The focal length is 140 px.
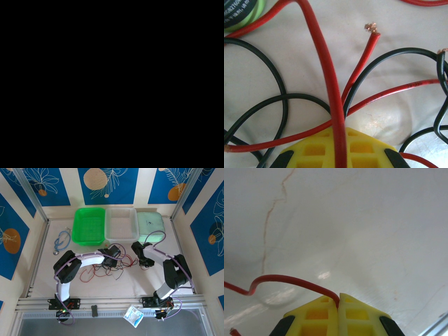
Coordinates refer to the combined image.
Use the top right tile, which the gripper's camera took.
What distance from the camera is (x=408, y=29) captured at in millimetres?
97

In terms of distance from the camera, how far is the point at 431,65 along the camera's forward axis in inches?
3.98

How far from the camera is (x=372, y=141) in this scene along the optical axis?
0.231ft

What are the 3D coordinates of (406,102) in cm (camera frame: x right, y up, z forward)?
(5.3, -1.4, 10.2)

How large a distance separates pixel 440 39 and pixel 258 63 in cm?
13.1

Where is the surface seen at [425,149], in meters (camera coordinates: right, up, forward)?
(0.071, -0.052, 0.108)

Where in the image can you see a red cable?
[325,69]

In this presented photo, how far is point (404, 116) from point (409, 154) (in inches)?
1.15

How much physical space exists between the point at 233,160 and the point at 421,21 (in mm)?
168

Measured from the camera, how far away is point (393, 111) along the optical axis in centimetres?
10.2

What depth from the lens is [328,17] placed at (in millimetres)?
91

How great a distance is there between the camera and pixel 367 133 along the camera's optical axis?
10.3 centimetres

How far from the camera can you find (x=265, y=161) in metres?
0.094

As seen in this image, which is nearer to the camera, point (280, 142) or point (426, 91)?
point (280, 142)

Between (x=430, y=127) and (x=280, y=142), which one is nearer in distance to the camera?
(x=280, y=142)

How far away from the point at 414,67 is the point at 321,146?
0.083 m

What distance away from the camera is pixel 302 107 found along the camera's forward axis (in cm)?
9.7
